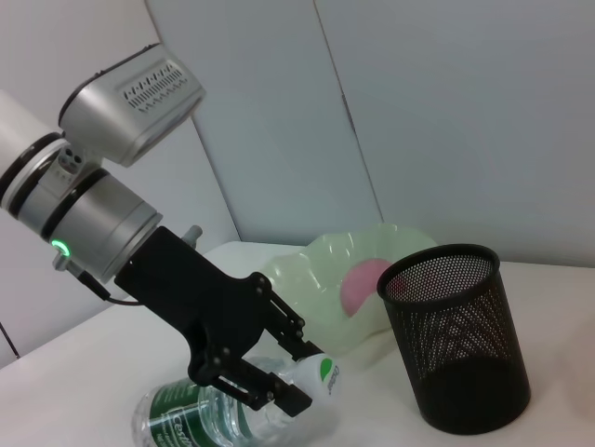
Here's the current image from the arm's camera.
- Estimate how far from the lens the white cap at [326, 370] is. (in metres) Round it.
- ~0.38 metres
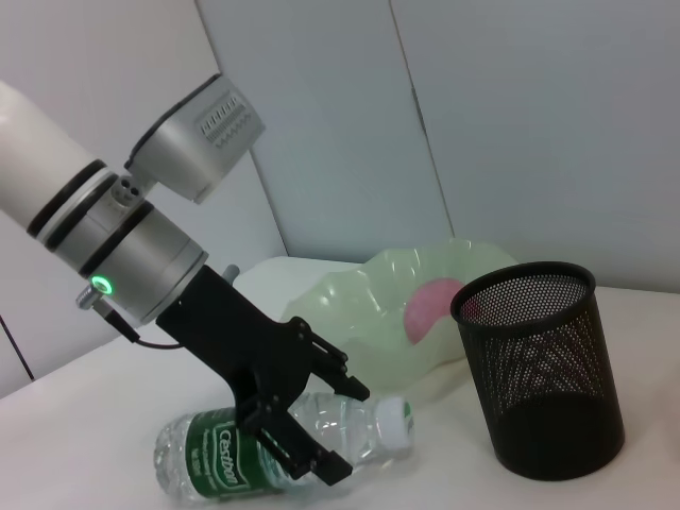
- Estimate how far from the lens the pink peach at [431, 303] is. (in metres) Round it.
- ~0.54 metres
